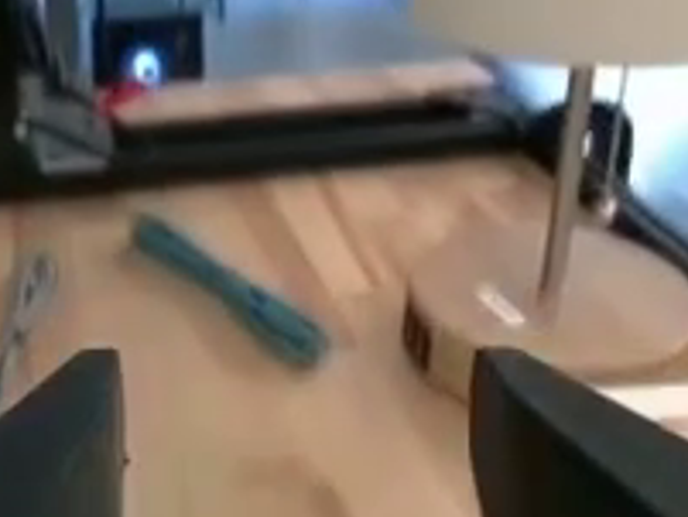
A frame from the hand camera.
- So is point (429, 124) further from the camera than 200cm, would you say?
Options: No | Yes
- No
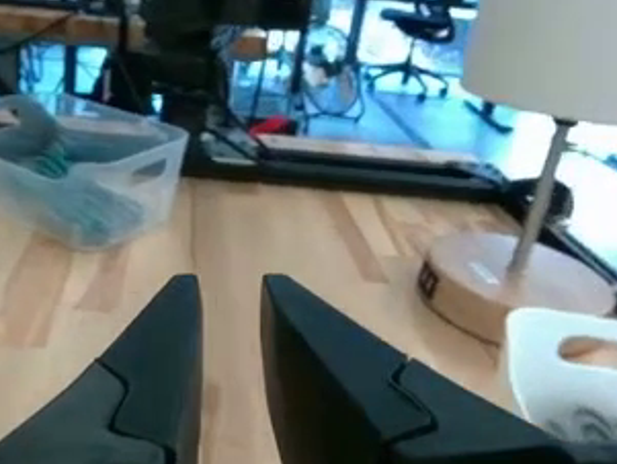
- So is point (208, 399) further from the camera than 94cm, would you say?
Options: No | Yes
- No
